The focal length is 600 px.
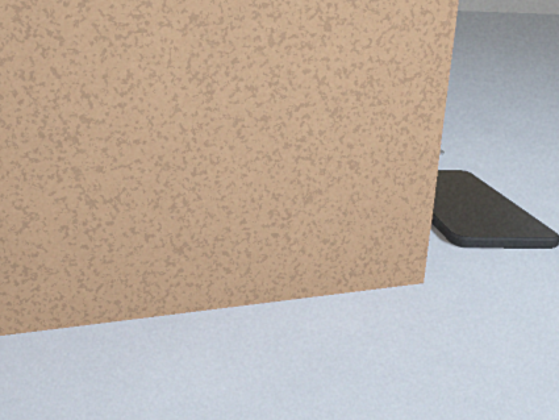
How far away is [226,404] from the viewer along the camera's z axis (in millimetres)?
257

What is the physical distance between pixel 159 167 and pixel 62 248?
6.1cm

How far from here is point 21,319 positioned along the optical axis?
0.953 ft

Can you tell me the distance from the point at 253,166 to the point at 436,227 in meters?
0.20

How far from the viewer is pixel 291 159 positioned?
0.31 m

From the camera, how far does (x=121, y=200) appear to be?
28.8cm

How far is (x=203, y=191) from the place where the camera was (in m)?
0.30

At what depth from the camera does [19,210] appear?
27.1cm

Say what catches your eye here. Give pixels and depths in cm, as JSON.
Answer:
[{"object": "phone", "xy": [484, 216], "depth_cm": 46.0}]

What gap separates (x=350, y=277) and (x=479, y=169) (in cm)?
30.6

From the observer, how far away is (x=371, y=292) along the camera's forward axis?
35.7cm

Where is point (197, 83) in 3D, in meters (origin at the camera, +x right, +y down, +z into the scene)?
(-0.039, -0.060, 0.281)

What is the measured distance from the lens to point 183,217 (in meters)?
0.30

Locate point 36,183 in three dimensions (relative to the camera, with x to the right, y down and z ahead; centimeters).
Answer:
(-11.3, -1.2, 27.0)
